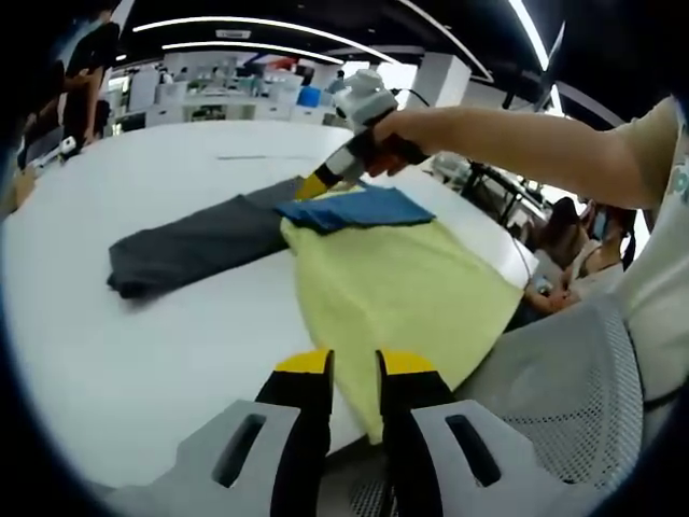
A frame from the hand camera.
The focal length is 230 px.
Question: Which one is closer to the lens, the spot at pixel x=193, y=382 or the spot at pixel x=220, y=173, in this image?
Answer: spot at pixel x=193, y=382

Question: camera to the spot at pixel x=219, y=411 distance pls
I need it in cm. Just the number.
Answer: 11.2

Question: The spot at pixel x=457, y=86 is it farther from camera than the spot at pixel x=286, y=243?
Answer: yes

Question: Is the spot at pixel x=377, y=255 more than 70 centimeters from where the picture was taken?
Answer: no

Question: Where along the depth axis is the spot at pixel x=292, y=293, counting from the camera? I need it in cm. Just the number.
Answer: 22.2

